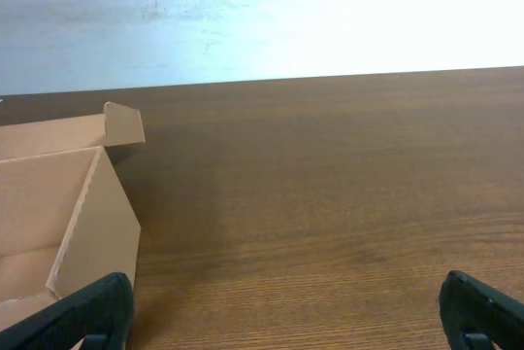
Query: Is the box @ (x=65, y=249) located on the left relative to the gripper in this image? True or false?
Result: true
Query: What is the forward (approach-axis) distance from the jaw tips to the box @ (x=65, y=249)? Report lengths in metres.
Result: Approximately 0.067 m.
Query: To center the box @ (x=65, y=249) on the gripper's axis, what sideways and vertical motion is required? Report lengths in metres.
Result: Left by 0.125 m, down by 0.041 m.
